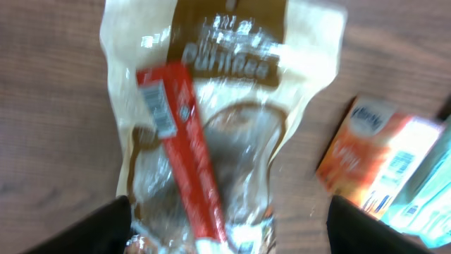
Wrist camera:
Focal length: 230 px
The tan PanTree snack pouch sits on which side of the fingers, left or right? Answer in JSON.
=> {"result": "right"}
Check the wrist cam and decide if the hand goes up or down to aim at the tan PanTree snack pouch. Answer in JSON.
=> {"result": "up"}
